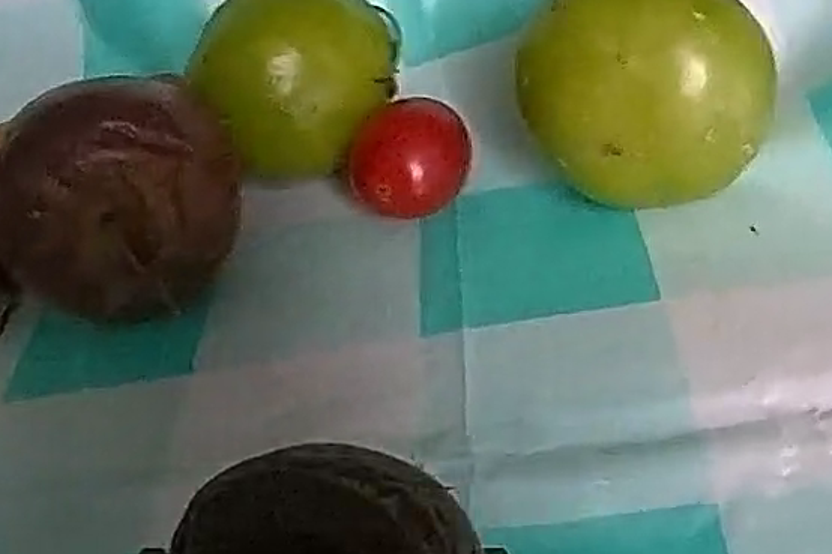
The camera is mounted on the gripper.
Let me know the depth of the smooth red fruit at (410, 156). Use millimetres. 236 millimetres
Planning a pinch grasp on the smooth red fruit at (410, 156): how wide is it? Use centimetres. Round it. 3 centimetres
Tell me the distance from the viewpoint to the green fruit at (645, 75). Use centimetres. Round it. 19 centimetres
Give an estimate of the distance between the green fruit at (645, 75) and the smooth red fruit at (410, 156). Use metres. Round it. 0.07 metres
